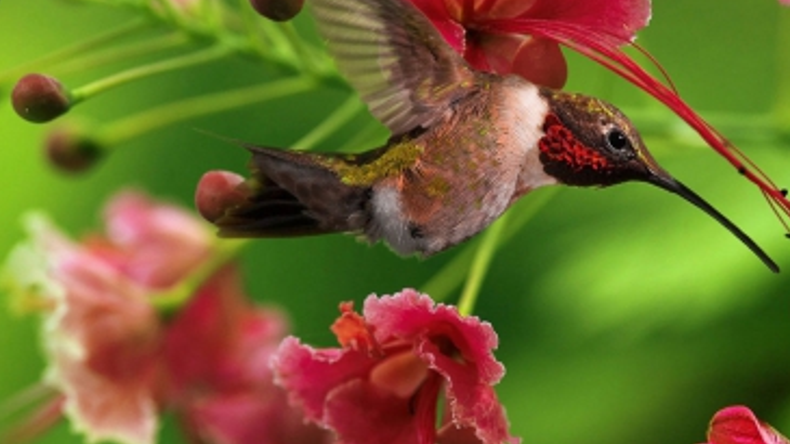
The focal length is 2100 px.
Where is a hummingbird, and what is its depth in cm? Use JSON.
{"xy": [429, 126], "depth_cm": 31.9}
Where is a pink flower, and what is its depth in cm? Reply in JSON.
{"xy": [542, 3], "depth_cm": 34.3}
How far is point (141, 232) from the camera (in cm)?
51.2
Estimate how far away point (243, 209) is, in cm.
32.3
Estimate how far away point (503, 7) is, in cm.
34.9
